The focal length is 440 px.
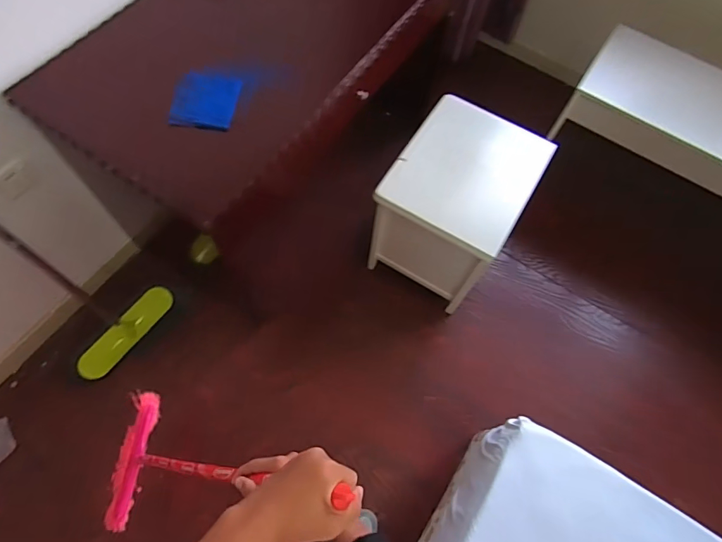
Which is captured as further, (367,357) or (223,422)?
(367,357)

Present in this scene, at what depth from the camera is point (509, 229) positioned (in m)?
1.227

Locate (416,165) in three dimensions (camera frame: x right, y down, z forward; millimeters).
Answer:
(165, -310, 1311)

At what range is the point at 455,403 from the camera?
1.481 m

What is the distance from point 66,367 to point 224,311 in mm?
537

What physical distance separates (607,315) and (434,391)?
0.730 m

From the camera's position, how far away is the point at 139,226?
5.407 ft

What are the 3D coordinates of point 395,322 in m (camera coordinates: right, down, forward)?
(0.127, 0.194, 1.621)

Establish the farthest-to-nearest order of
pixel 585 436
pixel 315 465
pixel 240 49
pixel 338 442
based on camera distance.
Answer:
pixel 585 436 → pixel 338 442 → pixel 240 49 → pixel 315 465

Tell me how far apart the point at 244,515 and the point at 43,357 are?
1.467 metres

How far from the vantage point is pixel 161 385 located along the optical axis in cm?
148.6

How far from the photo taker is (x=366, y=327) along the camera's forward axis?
162.5cm

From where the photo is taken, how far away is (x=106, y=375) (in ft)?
4.862

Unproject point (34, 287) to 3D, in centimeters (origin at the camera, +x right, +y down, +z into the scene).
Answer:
(-104.9, 5.4, 139.2)

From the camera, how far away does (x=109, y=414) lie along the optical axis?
147.5 cm

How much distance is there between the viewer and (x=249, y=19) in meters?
1.337

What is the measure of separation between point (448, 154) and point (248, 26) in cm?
71.6

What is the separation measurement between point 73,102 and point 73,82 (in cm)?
5.1

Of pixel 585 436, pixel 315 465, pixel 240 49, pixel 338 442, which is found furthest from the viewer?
pixel 585 436

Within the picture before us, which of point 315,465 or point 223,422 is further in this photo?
point 223,422

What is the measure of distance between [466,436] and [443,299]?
47.4 centimetres

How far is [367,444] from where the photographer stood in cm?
148.3
